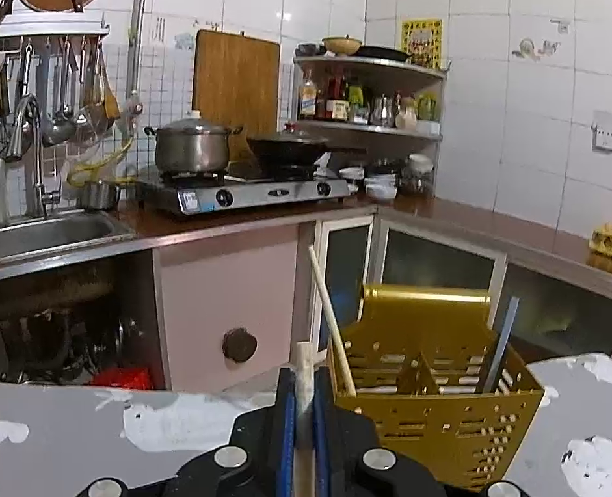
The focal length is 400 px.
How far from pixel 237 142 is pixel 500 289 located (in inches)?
46.70

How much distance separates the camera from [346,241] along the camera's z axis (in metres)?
1.50

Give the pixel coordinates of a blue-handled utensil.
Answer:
[505, 332]

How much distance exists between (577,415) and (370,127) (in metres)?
1.56

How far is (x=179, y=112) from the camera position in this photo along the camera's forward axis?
1485 mm

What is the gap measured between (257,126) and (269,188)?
0.59 m

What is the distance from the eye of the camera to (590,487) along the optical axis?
264mm

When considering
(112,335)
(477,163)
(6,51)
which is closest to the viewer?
(6,51)

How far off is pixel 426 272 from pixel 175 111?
1.15 meters

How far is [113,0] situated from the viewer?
1.15 meters

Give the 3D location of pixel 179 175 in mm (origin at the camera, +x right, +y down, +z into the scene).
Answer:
(-403, -237, 1237)

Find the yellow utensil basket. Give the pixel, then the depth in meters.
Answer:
(440, 421), 0.232 meters

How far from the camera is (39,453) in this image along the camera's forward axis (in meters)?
0.27

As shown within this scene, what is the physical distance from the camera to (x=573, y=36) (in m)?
1.31

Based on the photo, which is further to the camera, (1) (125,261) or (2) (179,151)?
(2) (179,151)

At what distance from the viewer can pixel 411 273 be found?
1521mm

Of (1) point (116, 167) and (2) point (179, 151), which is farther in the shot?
(1) point (116, 167)

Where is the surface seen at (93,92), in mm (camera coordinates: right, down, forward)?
(-725, -552, 1176)

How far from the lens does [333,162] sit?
2.06m
